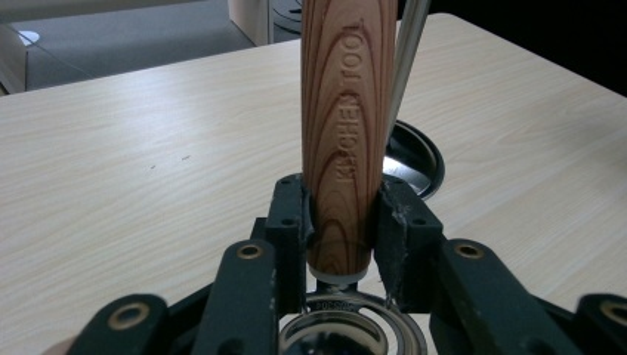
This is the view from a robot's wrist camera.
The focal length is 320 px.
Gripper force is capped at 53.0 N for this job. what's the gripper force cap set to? 53.0 N
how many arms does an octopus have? An octopus has eight arms.
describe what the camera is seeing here A black gripper is holding a brown wood-grain handle upright over a light wood-look table, with a shiny dark rounded object behind it.
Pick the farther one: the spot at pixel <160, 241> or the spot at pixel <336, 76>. The spot at pixel <160, 241>
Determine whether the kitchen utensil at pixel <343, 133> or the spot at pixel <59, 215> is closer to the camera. The kitchen utensil at pixel <343, 133>
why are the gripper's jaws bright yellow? They aren't yellow, the gripper's jaws are black.
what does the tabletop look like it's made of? light wood or wood laminate
